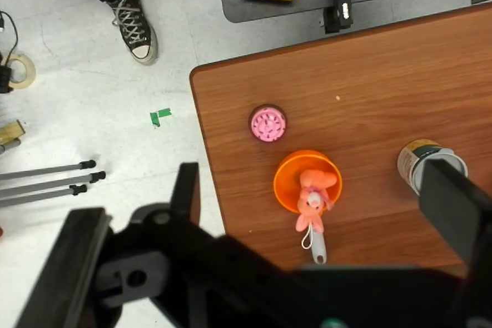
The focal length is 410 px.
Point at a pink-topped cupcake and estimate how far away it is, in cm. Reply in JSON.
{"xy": [268, 123], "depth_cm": 50.8}
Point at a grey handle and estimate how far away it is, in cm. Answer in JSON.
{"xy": [318, 249], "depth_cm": 55.9}
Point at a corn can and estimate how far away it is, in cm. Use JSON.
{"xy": [409, 159], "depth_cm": 51.5}
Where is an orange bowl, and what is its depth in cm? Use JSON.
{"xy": [288, 182], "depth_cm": 56.9}
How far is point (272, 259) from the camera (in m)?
0.602
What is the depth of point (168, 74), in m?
1.320
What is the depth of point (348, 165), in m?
0.559
